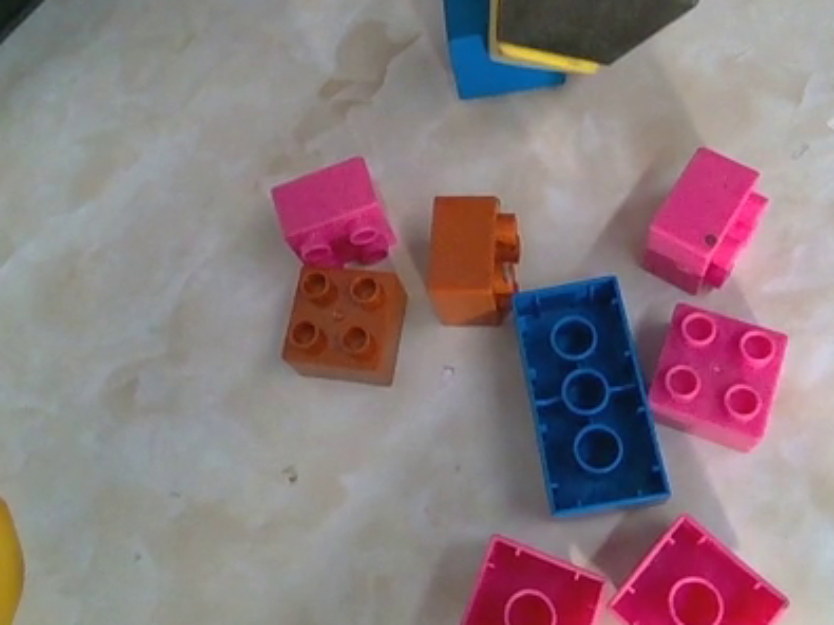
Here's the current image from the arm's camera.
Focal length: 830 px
Moving the pink toy seen at <695, 602> the least distance sideways to touch a side border, which border, right or left, would it touch?
(a) right
(b) left
Answer: a
If this shot were printed on clear film and looked at from the front, would the pink brick seen at <718, 370> appear on the right or left of the orange-brown brick seen at <347, 313>?
(a) right
(b) left
Answer: a
If the image were spun half a turn in its own plane, would the pink brick seen at <718, 370> lie to the right or left of the orange-brown brick seen at <347, 313>?
(a) right
(b) left
Answer: b
Would you be wrong to say the blue brick seen at <600, 457> is in neither the centre nor the right of the picture?
(a) no
(b) yes
Answer: b
If the image were displayed upside down on a monitor, which of the orange-brown brick seen at <347, 313> or the pink toy seen at <695, 602> would a viewer see further down the screen?
(a) the orange-brown brick
(b) the pink toy
Answer: a
If one sentence says the pink toy seen at <695, 602> is not left of centre and another says the pink toy seen at <695, 602> is not right of centre, which sentence is correct, the second or the first?
(a) the second
(b) the first
Answer: b
